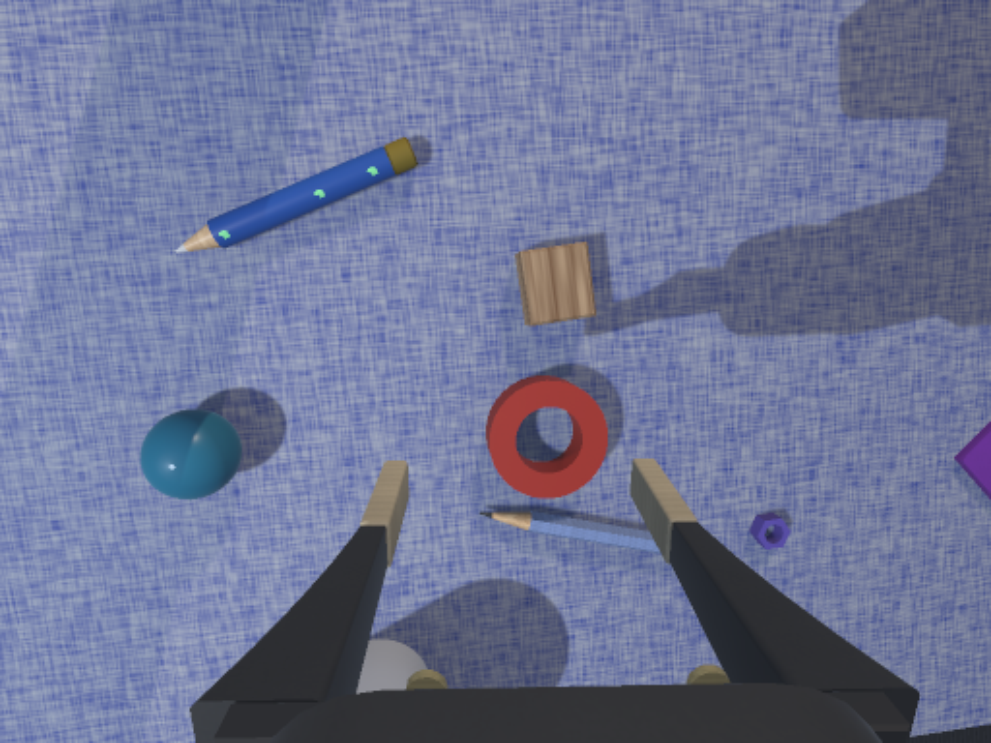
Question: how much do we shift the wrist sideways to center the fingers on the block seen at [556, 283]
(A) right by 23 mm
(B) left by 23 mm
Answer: (A) right by 23 mm

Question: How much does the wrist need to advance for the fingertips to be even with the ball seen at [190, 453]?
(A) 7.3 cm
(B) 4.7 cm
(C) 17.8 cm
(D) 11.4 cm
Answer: (A) 7.3 cm

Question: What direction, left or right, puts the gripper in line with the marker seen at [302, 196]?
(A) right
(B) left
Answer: (B) left

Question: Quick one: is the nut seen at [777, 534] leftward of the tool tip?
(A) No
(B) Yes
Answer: (A) No

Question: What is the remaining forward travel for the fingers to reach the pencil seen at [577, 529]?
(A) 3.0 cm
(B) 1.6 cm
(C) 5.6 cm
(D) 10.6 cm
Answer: (D) 10.6 cm

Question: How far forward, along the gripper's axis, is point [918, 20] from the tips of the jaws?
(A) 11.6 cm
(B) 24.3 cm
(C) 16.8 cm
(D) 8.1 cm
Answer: (C) 16.8 cm

